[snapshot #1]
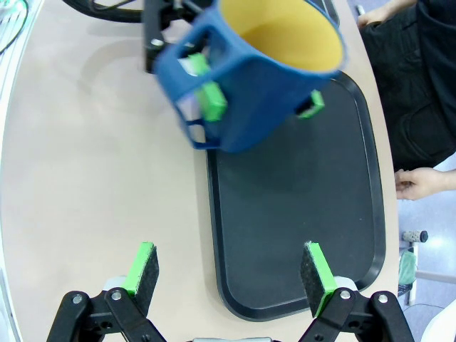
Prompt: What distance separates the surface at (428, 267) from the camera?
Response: Approximately 1467 mm

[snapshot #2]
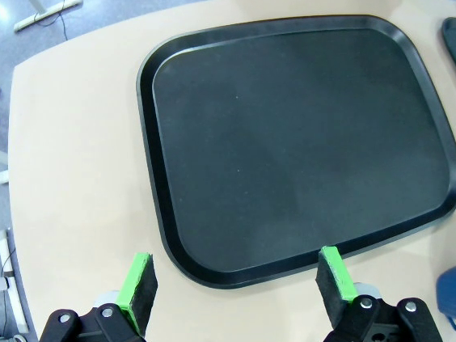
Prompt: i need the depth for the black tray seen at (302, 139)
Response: Approximately 287 mm

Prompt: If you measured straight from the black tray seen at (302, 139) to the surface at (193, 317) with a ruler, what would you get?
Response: Approximately 205 mm

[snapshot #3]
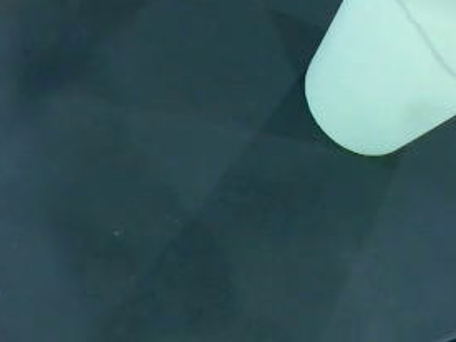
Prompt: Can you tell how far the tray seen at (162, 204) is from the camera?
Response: Approximately 282 mm

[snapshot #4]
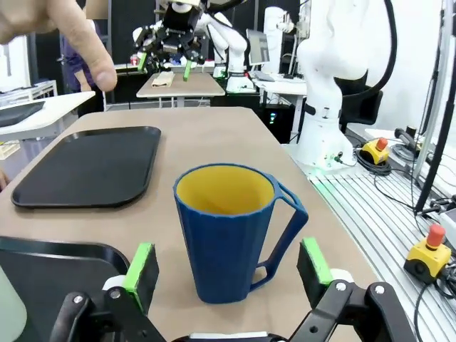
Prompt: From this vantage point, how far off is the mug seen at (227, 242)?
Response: Approximately 179 mm

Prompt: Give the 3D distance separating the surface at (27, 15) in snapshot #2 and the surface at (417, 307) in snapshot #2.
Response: Approximately 2184 mm

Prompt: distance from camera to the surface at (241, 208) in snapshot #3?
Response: Approximately 291 mm

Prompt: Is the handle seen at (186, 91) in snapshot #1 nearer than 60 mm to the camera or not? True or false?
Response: False

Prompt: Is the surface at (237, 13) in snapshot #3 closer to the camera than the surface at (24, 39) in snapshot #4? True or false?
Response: True

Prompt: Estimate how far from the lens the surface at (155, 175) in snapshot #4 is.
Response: Approximately 448 mm

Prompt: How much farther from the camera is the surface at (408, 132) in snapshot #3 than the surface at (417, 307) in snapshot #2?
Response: 197 mm

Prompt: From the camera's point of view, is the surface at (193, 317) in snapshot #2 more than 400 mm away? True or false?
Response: False

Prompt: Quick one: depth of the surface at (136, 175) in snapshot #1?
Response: Approximately 285 mm

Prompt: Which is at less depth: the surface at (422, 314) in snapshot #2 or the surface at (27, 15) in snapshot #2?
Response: The surface at (422, 314) in snapshot #2

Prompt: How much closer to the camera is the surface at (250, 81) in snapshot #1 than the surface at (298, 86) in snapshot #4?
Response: 1913 mm

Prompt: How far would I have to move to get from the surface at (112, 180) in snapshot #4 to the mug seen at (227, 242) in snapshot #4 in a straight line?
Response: Approximately 317 mm

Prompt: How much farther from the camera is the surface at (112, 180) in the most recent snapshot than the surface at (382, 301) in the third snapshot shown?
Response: 129 mm

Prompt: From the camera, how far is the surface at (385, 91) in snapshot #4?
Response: Approximately 2270 mm

